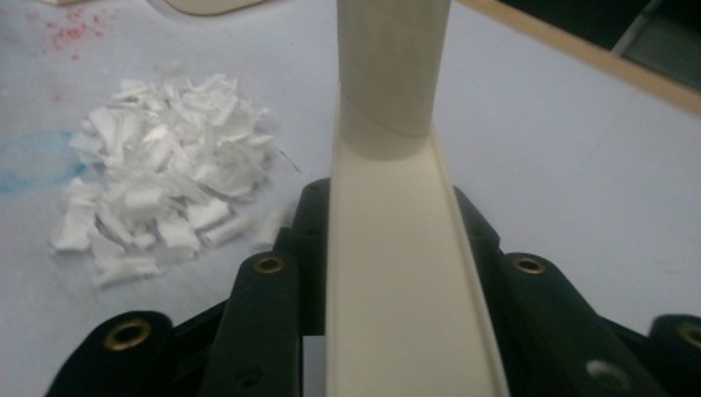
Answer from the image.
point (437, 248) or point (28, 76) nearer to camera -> When point (437, 248) and point (28, 76) are compared by distance to the camera, the closer is point (437, 248).
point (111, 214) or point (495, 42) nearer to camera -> When point (111, 214) and point (495, 42) are compared by distance to the camera, the closer is point (111, 214).
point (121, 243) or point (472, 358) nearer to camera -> When point (121, 243) and point (472, 358) are compared by distance to the camera, the closer is point (472, 358).
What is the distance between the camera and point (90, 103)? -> The image puts point (90, 103) at a depth of 22.5 cm.
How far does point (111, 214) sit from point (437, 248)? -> Going straight from point (437, 248) to point (111, 214) covers 17.1 cm.
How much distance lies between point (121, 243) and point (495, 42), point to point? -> Point (495, 42) lies at a distance from point (121, 243) of about 34.9 cm.
